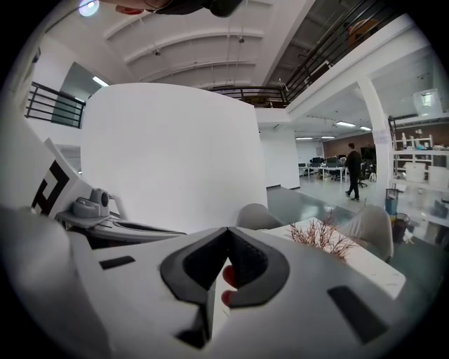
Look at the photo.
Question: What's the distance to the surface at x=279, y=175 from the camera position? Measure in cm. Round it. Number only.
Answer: 458

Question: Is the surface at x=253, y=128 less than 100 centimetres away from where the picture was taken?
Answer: no

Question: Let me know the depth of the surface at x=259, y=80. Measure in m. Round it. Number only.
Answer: 4.42

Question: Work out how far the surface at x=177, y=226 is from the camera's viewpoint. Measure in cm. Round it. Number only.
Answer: 149

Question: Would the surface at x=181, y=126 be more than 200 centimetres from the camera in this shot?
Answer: no

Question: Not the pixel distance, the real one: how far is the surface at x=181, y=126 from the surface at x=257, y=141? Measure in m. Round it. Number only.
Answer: 1.12

